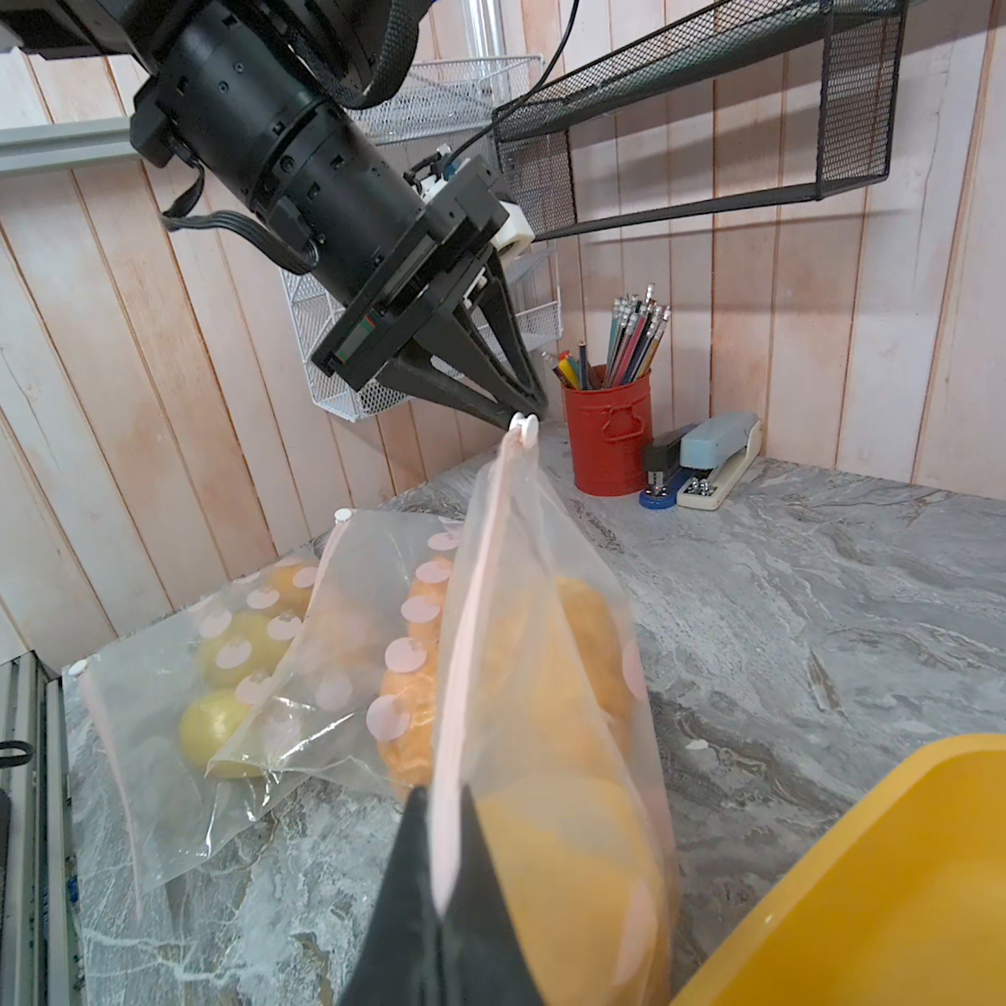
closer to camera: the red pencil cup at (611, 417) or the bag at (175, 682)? The bag
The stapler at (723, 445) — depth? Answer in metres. Approximately 0.562 m
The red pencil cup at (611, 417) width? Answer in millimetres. Approximately 86 mm
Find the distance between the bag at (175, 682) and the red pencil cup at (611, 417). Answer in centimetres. Approximately 46.6 cm
